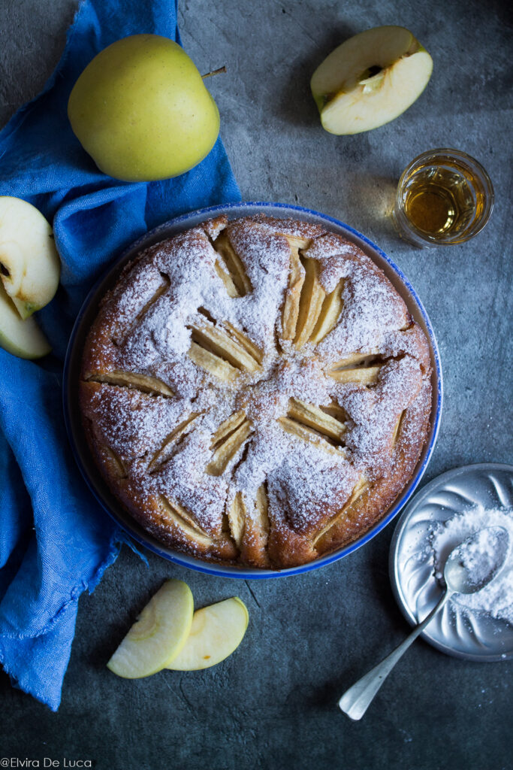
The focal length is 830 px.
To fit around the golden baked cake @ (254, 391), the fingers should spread 18.2 cm.
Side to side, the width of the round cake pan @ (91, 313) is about 20.7 cm.
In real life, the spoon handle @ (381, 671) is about 9.2 cm long.
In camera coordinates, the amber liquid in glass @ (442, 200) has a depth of 49.6 cm.
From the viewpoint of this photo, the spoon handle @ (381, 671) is 47.0 cm away.
